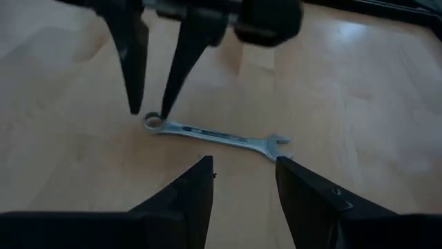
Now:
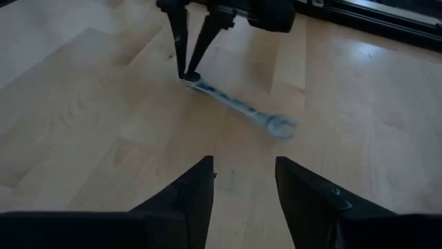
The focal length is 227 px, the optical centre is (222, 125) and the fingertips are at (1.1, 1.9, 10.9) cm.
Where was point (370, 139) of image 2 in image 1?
[339, 112]
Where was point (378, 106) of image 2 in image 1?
[347, 81]
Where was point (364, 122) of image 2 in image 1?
[333, 96]
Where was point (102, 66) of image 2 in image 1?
[62, 65]
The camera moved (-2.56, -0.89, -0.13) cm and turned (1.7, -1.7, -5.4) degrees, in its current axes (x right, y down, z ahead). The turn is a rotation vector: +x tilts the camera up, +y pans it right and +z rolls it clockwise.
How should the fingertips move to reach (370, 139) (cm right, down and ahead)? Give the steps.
Same point in image 1: (339, 112)
Lens distortion: small
With the camera's turn undone = (339, 112) rotated by (-1.7, 1.7, 5.4) degrees = (348, 130)
Shift in x = 348 - 370 = -22 px
Pixels from centre = 348 - 222 = 126 px
Depth = (focal length * move right - pixels from centre * move ahead) / shift = (227 * (-2.56) - 126 * (-0.13)) / (-22) = (-581.12 - (-16.38)) / (-22) = -564.74 / (-22) = 25.7 cm
Right of the camera ≈ 17.0 cm
Down from the camera ≈ 1.6 cm
Offset = (right, down, depth) - fingertips = (17.0, 1.6, 25.7) - (1.1, 1.9, 10.9) = (15.9, -0.3, 14.8) cm
Between the fingers? no
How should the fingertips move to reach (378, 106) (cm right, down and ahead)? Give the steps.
Same point in image 1: (347, 81)
Lens distortion: small
With the camera's turn undone = (347, 81) rotated by (-1.7, 1.7, 5.4) degrees = (359, 100)
Shift in x = 359 - 378 = -19 px
Pixels from centre = 359 - 222 = 137 px
Depth = (focal length * move right - pixels from centre * move ahead) / shift = (227 * (-2.56) - 137 * (-0.13)) / (-19) = (-581.12 - (-17.81)) / (-19) = -563.31 / (-19) = 29.6 cm
Right of the camera ≈ 20.6 cm
Down from the camera ≈ -2.5 cm
Offset = (right, down, depth) - fingertips = (20.6, -2.5, 29.6) - (1.1, 1.9, 10.9) = (19.5, -4.4, 18.7) cm
Between the fingers? no
